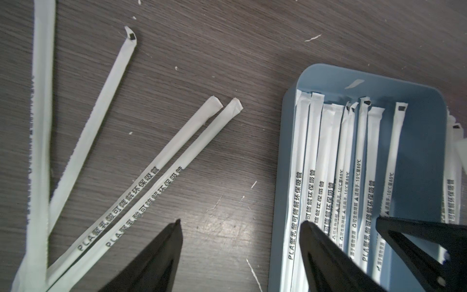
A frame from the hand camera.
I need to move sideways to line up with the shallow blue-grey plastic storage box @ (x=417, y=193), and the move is 21.1 cm to the right.
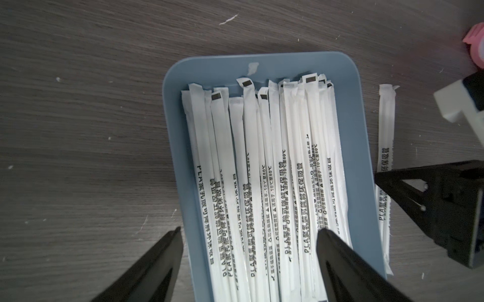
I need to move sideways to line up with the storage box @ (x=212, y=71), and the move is 2.9 cm to the left.
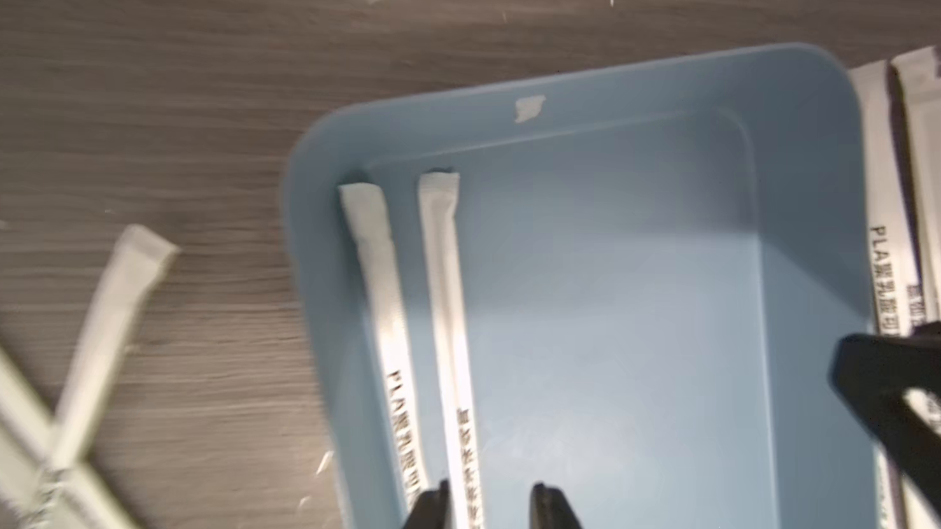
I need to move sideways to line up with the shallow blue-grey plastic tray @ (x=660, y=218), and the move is 7.2 cm to the right.
